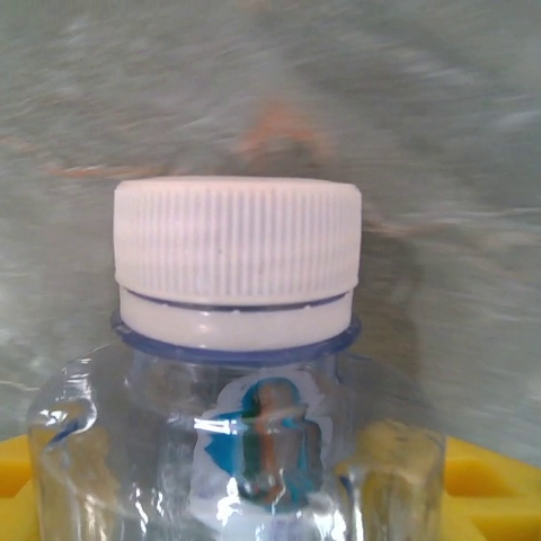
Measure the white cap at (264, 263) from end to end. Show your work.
Actual size ≈ 4.5 cm
Edge pixels: (116, 263), (357, 263)
Size in the image = 357 - 116 = 241 px
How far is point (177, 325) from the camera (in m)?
0.076
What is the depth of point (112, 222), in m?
0.101
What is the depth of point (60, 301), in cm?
10.6
